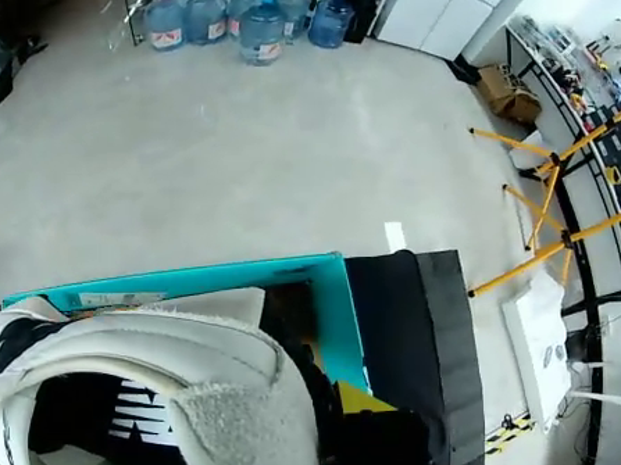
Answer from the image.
Q: dist the spot at x=110, y=160 to the spot at x=473, y=118?
(a) 1.14 m (b) 0.76 m (c) 2.50 m (d) 1.68 m
A: c
Q: dist the spot at x=224, y=118 to the spot at x=406, y=243?
(a) 1.16 m (b) 2.40 m
A: a
Q: dist the spot at x=403, y=147 to the spot at x=195, y=153?
(a) 2.27 m (b) 1.16 m
A: b
